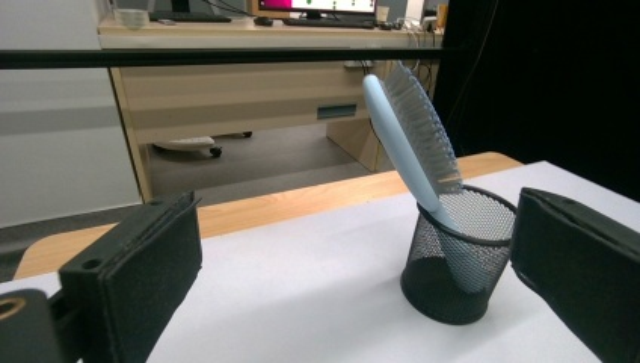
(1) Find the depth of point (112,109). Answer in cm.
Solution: 115.8
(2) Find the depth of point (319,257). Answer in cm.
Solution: 35.7
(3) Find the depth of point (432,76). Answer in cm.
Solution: 170.0
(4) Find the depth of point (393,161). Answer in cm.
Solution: 23.2
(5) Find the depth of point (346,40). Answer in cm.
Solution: 141.5
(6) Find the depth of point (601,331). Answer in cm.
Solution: 6.6
